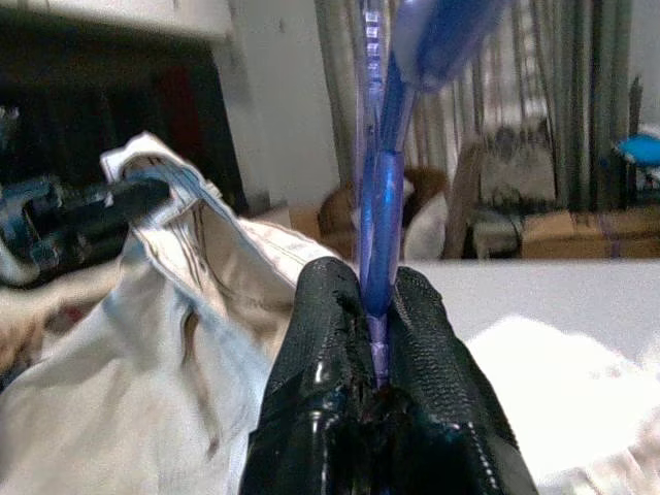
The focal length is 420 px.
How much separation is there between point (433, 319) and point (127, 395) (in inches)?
13.26

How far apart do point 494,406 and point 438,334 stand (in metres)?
0.014

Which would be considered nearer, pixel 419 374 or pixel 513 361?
pixel 419 374

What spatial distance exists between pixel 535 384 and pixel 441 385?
13.34 inches

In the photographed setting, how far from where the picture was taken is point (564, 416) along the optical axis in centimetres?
30.7

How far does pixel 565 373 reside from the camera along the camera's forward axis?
13.76 inches

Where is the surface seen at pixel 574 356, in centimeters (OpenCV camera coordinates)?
(21.8, 9.9, 37.2)

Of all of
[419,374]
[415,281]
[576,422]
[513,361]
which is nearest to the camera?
[419,374]

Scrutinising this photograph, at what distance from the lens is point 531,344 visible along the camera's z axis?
42.6cm

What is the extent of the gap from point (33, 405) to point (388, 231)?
0.386 meters

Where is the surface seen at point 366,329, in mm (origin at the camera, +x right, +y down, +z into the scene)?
(6, 15, 72)

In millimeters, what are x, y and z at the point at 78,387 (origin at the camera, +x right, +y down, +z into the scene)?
(-207, 116, 339)

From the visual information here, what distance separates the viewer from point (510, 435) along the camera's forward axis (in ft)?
0.197

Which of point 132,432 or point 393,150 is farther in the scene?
point 132,432

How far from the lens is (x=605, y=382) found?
0.328 metres

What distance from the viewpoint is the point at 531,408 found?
1.055 feet

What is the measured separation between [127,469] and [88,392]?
2.85 inches

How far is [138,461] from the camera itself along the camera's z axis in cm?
30.9

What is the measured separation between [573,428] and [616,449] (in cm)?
2.6

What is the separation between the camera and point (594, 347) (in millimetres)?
376

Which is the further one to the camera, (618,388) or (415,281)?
(618,388)

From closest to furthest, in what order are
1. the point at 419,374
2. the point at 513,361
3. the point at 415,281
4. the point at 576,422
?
the point at 419,374 → the point at 415,281 → the point at 576,422 → the point at 513,361

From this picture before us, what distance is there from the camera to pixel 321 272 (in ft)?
0.266
